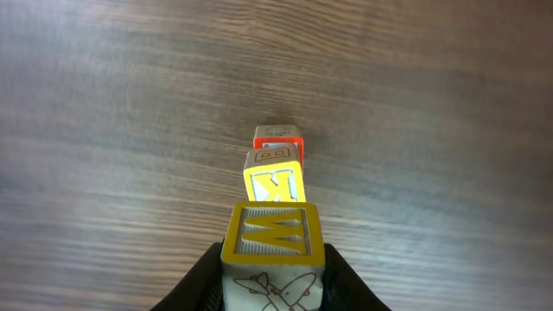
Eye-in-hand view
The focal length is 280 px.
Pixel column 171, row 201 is 0 cm above the table.
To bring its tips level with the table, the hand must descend 12 cm.
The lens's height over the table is 19 cm.
